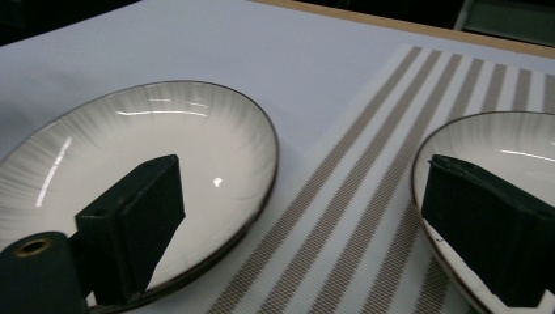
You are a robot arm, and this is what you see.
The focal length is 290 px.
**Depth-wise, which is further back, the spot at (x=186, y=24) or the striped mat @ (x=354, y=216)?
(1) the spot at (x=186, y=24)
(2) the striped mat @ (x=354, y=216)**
(1)

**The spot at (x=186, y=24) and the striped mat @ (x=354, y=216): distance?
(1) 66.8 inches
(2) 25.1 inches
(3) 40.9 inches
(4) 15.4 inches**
(4)

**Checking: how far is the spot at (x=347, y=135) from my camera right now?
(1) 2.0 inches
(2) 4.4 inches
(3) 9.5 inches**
(3)

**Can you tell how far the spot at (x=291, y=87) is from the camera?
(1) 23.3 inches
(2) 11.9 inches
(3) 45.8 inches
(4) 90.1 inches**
(2)

